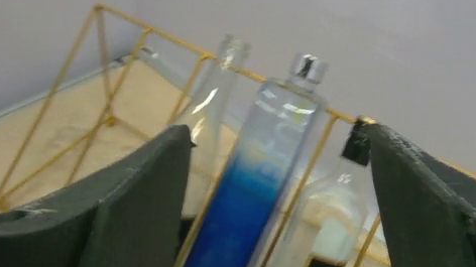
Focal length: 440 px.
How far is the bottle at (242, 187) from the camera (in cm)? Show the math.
Actual size ~ 6.1 cm
Edge pixels: (222, 178), (277, 203)
Apparent size = sqrt((277 - 222)**2 + (203 - 178)**2) = 60 px
Distance from the camera = focal length * actual size / apparent size = 440 * 6.1 / 60 = 44.7 cm
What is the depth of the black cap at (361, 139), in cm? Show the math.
Actual size ~ 4.5 cm
Edge pixels: (353, 161), (369, 119)
Apparent size = sqrt((369 - 353)**2 + (161 - 119)**2) = 45 px
Distance from the camera = focal length * actual size / apparent size = 440 * 4.5 / 45 = 44.0 cm
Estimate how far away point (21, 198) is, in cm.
56.5
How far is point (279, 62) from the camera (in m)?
0.643
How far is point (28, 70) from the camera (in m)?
0.722
